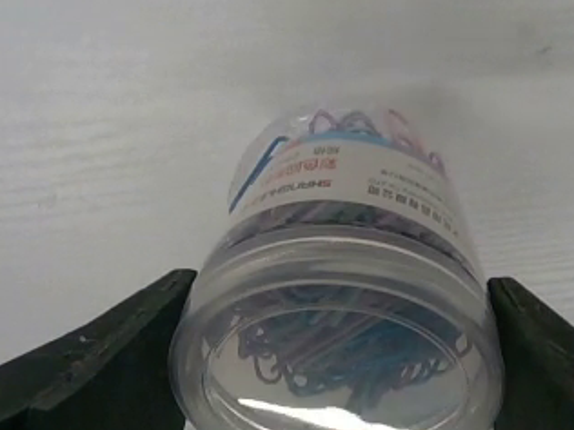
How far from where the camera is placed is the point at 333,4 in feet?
0.593

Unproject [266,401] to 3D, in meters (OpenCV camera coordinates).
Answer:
(-0.004, 0.035, 0.133)

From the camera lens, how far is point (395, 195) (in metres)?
0.134

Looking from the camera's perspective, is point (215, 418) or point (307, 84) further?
point (307, 84)

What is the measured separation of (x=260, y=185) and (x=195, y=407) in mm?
45

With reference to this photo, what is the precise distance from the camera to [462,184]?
20.5 centimetres

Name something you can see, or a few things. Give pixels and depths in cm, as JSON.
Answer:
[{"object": "small jar", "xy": [338, 349], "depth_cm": 12.7}]

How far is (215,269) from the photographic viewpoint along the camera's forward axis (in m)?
0.129

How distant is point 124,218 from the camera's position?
21.5 centimetres

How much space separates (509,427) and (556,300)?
4.63 inches

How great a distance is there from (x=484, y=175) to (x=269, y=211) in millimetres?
93

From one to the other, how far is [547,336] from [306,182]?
0.055m

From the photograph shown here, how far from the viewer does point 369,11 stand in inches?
7.14

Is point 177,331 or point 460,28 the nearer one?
point 177,331

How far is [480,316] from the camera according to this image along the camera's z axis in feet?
0.402

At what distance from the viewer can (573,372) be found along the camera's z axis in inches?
3.47

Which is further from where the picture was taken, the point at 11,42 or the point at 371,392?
the point at 11,42

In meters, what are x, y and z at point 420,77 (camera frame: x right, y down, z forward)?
(0.036, -0.037, 0.189)
